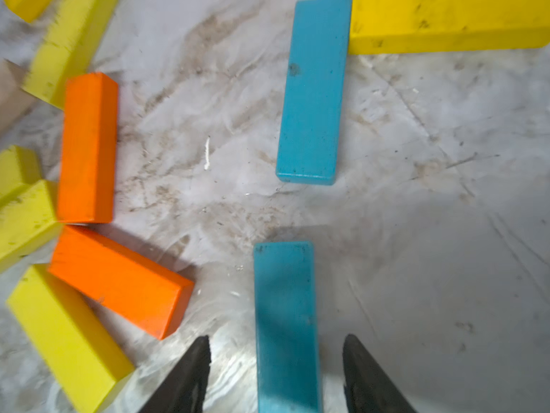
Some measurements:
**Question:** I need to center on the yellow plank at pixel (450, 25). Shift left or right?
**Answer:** My answer: right.

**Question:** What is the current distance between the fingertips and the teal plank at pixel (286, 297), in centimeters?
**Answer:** Close to 2.3 cm.

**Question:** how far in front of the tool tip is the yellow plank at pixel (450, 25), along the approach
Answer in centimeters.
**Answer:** It's 7.2 cm.

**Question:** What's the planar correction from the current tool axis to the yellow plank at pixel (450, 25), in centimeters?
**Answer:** The gripper should go 7.8 cm to the right and 11.0 cm up.

